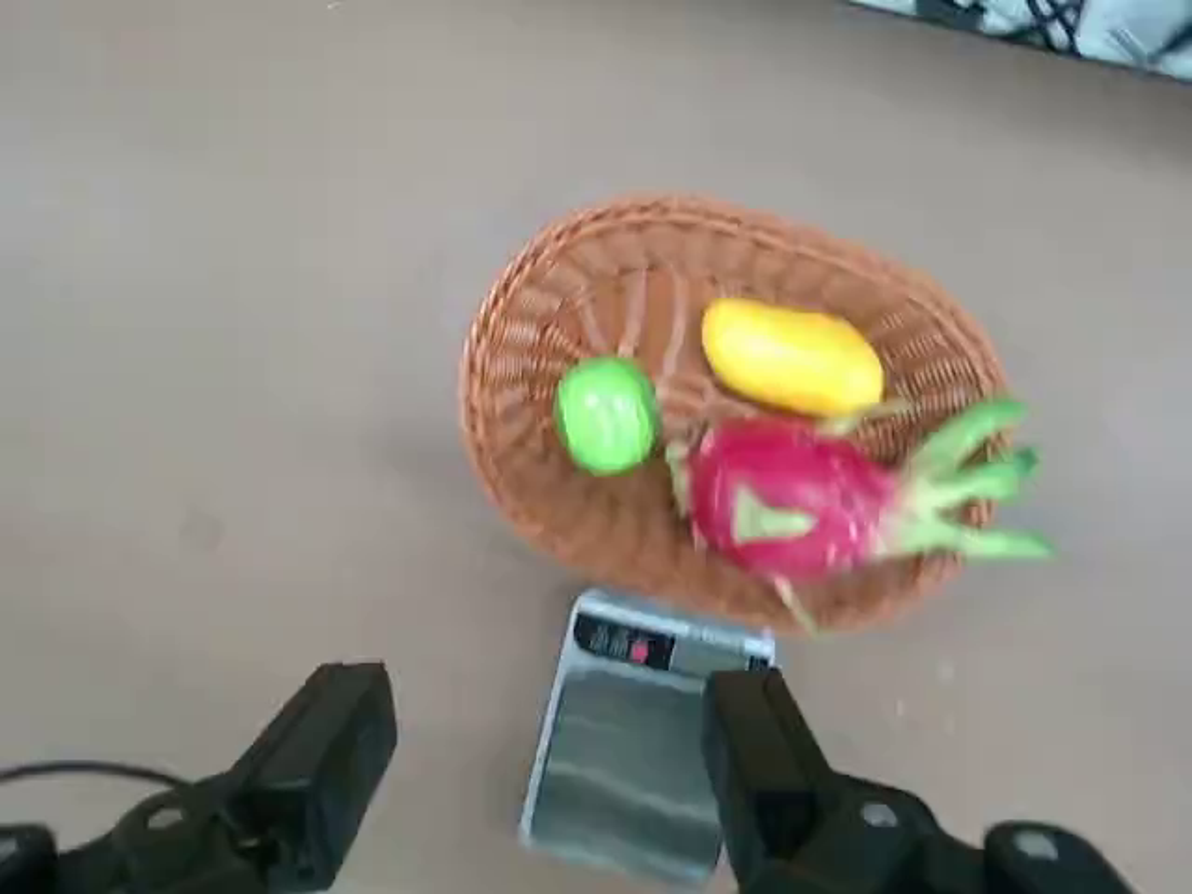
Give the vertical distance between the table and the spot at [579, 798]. Its height is 2.2 centimeters.
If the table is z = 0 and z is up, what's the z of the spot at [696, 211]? Its height is 6.9 centimeters.
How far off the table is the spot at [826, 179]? Its height is 0.0 centimeters.
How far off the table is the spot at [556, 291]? It's 2.9 centimeters up.
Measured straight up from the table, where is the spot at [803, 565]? It's 10.7 centimeters up.
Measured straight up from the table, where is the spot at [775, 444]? It's 9.9 centimeters up.
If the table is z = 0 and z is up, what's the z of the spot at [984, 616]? It's 0.0 centimeters up.
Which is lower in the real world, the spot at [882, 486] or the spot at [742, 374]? It's the spot at [742, 374].
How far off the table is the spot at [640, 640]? It's 1.9 centimeters up.
